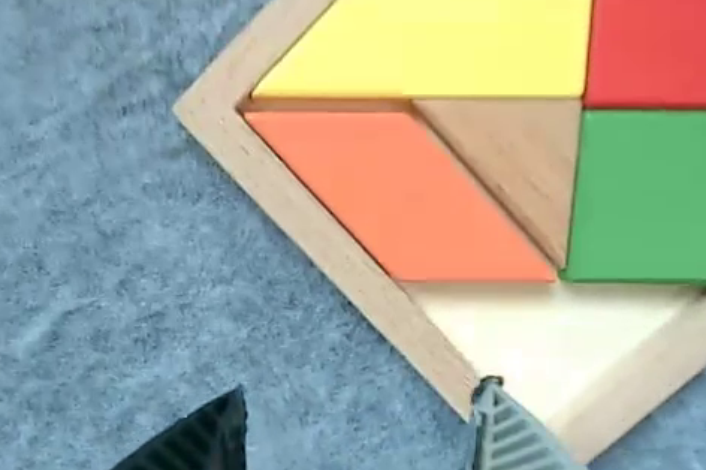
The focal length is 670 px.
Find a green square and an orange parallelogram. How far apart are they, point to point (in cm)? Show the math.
Green square: pixel (649, 198), depth ≈ 14.1 cm
Orange parallelogram: pixel (403, 198), depth ≈ 14.6 cm
Difference in the image plane ≈ 5.0 cm
Depth difference = 14.6 − 14.1 = 0.5 cm
Total distance = √(difference in the image plane² + depth difference²) = √(5.0² + 0.5²) = 5.0 cm
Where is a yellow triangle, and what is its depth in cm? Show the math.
Pixel: (462, 27)
Edge pixels: (314, 24), (588, 24)
Apparent span = 588 − 314 = 274 px
Real span ≈ 5.5 cm
Distance from the camera = focal length × real span ÷ apparent span = 670 × 5.5 ÷ 274 = 13.4 cm
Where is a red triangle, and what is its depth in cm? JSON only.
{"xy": [679, 27], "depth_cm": 13.6}
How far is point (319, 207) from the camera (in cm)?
15.0
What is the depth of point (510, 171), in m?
0.14
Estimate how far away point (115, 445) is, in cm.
16.9
